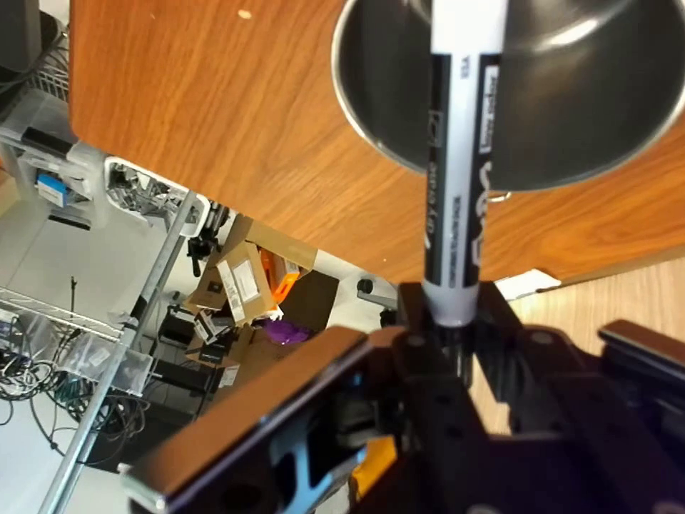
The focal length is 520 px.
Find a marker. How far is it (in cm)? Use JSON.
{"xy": [460, 184], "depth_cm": 13.2}
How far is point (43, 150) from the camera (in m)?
1.377
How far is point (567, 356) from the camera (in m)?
0.116
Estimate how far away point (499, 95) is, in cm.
20.8
